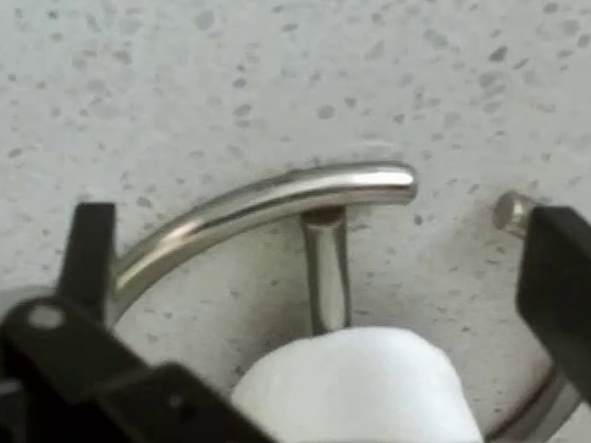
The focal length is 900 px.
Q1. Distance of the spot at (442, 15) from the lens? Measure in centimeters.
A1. 17.6 centimeters.

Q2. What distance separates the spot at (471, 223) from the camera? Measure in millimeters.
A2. 217 millimeters.

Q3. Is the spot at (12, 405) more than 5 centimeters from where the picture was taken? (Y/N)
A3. Y.

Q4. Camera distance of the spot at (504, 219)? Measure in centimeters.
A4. 21.2 centimeters.

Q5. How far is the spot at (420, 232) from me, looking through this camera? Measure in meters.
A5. 0.216 meters.

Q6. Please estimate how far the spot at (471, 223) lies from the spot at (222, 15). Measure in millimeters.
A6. 84 millimeters.

